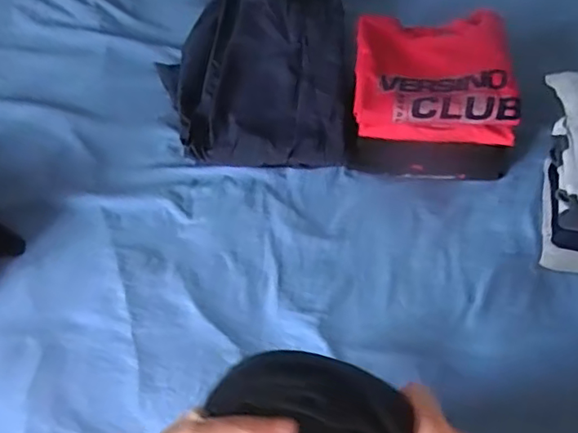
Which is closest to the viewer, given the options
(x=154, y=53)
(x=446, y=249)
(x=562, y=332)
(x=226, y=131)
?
(x=562, y=332)

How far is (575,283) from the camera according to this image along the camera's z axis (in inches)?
34.49

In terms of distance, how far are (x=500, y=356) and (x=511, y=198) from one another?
12.01 inches

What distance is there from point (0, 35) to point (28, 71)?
0.12m

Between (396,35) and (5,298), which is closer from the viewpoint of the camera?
(5,298)

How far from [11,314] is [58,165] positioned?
299 millimetres

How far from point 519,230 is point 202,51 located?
0.67 meters

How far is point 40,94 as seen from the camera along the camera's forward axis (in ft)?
3.70

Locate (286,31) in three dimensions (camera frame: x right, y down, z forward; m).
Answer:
(-0.004, -0.350, 1.093)

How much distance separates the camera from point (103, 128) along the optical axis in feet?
3.53

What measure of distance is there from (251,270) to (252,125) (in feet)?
0.90

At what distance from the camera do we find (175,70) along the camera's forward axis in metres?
1.13

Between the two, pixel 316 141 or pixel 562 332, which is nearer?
pixel 562 332

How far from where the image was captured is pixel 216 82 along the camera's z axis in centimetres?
105.4

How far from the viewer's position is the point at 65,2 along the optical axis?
50.77 inches

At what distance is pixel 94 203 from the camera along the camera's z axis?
3.156ft

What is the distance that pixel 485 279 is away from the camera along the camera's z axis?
868mm

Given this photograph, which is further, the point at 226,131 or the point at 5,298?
the point at 226,131

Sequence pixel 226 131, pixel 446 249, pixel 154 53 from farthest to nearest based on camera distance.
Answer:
pixel 154 53, pixel 226 131, pixel 446 249

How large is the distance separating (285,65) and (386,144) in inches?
9.81

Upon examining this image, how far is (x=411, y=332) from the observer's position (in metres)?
0.81

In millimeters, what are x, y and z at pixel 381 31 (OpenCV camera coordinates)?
(171, -338, 1052)

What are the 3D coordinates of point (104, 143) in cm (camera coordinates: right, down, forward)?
(-34.2, -13.4, 105.4)
